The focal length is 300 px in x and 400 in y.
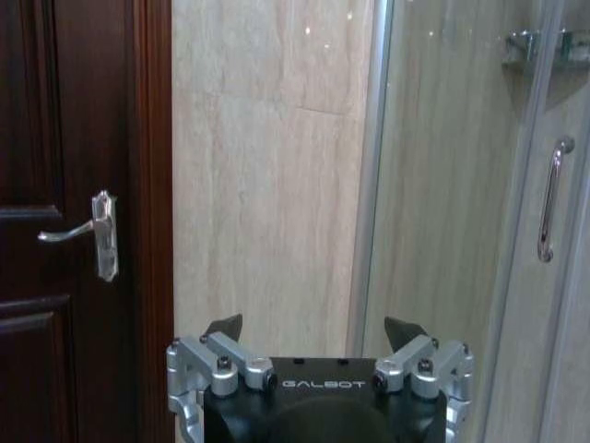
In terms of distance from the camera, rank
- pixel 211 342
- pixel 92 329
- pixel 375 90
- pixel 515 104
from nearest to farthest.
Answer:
pixel 211 342 → pixel 515 104 → pixel 92 329 → pixel 375 90

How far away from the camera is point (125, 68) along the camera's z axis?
611mm

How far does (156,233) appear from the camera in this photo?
0.590m

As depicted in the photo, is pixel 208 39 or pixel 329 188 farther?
pixel 329 188

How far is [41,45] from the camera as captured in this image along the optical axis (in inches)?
21.70

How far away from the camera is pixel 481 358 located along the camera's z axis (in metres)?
0.600

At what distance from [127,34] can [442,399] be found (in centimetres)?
66.4

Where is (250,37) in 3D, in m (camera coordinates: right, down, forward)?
(-0.106, -0.302, 0.644)

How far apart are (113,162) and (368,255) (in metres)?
0.644

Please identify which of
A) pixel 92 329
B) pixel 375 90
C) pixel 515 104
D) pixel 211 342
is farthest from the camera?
pixel 375 90

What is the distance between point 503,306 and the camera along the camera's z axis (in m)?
0.567

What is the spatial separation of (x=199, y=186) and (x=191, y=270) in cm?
13.8

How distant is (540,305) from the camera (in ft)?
1.745

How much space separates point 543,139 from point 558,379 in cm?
31.4

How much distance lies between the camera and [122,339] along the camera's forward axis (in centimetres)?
68.5

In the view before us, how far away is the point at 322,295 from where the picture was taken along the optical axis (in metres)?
0.834

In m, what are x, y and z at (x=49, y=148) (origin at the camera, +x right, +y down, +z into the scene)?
(-0.485, -0.112, 0.579)

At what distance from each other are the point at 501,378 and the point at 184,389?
24.89 inches

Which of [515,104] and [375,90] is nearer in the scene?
[515,104]

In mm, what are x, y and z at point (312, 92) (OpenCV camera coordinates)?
(33, -243, 737)

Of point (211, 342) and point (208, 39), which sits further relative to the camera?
point (208, 39)

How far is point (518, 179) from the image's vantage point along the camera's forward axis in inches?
21.51

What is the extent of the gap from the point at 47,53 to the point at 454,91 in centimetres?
80.6
